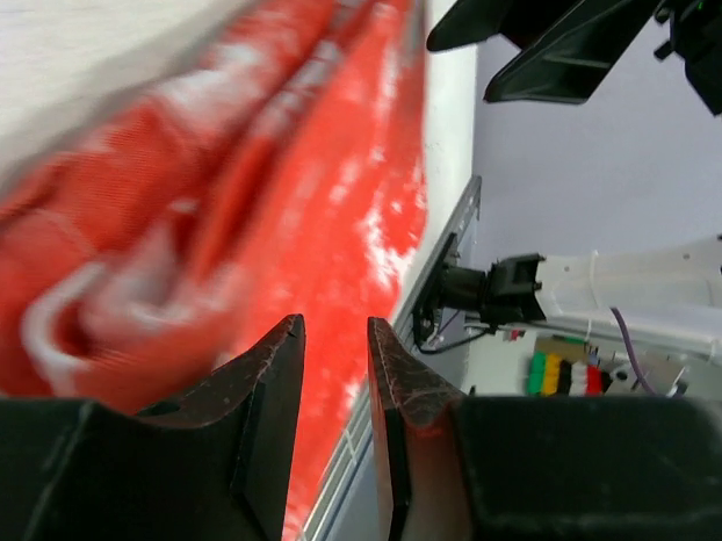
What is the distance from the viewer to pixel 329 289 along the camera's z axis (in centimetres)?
25.4

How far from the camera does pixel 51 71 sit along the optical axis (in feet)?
0.46

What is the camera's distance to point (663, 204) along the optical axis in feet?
2.48

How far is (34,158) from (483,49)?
0.72 meters

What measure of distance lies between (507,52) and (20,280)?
0.76 meters

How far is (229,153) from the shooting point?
0.604ft

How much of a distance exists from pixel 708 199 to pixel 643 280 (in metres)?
0.34

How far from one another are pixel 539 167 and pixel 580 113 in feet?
0.36

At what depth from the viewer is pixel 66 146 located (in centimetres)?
14.7

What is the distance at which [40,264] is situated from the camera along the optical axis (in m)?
0.12

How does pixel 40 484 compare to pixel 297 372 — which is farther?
pixel 297 372

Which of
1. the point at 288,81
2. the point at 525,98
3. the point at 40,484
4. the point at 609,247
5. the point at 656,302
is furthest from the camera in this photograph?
the point at 609,247

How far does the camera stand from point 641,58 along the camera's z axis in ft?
2.17

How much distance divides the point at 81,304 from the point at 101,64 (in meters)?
0.09

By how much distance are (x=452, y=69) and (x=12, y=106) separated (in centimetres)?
54.8

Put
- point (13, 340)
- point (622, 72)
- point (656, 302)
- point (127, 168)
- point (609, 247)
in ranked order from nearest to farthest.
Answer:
point (13, 340) → point (127, 168) → point (656, 302) → point (622, 72) → point (609, 247)

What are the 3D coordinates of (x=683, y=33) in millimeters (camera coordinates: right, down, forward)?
(216, -159, 312)

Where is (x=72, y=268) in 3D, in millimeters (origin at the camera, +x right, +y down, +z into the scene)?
(-83, -1, 130)

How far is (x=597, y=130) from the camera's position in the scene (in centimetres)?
73.8

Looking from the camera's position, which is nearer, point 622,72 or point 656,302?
point 656,302

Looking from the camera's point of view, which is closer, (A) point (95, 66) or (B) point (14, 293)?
(B) point (14, 293)

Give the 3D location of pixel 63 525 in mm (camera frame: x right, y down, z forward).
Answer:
(-22, 19, 33)

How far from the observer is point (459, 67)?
24.46 inches
